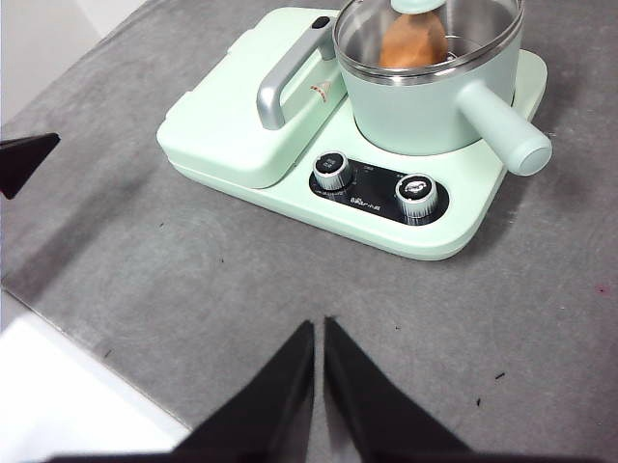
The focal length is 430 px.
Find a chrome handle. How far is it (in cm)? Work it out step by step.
Position in the image: (291, 72)
Endpoints: (261, 118), (332, 22)
Span in pixels = sqrt((332 - 261)^2 + (118 - 22)^2) = 119 px
Actual span ≈ 12.2 cm
Distance from the camera = focal length * actual span / span in pixels = 430 * 12.2 / 119 = 44.1 cm
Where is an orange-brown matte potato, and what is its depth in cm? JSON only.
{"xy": [412, 43], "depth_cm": 36.4}
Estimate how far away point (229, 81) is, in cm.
49.4
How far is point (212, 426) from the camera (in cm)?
7.3
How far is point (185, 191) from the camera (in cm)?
54.5
